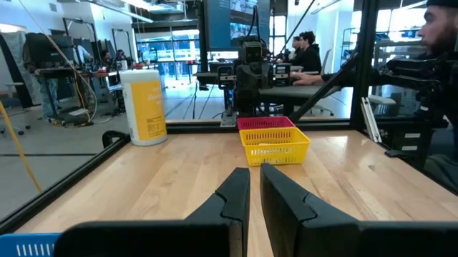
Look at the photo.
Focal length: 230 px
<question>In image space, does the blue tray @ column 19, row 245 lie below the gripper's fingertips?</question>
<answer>yes</answer>
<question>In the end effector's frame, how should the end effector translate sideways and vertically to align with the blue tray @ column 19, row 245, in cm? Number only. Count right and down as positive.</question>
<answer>[-25.9, 16.3]</answer>
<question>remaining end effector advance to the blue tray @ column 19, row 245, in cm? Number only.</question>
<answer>11.1</answer>
